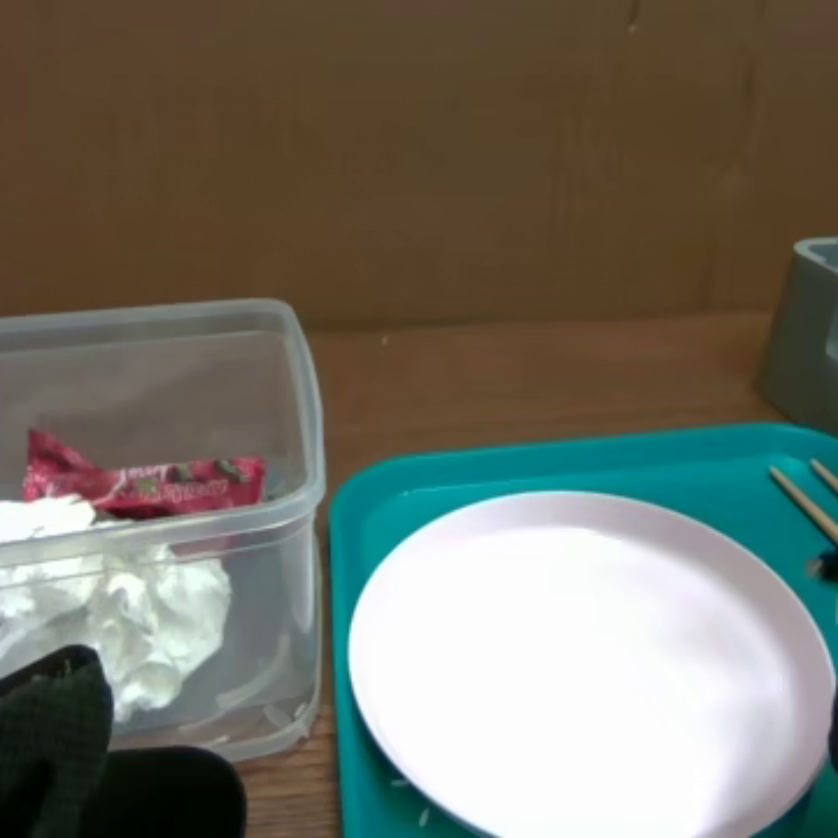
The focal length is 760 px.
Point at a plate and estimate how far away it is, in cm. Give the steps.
Location: (594, 671)
Endpoints: (347, 666), (829, 661)
Size in the image = sqrt((829 - 347)^2 + (666 - 661)^2) = 482 px
Real size ≈ 18.3 cm
Distance from the camera = focal length * real size / size in the image = 760 * 18.3 / 482 = 28.9 cm
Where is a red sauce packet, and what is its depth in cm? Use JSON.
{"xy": [138, 492], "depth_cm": 34.1}
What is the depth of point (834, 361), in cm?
45.8
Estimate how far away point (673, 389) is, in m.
0.53
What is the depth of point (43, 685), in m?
0.08
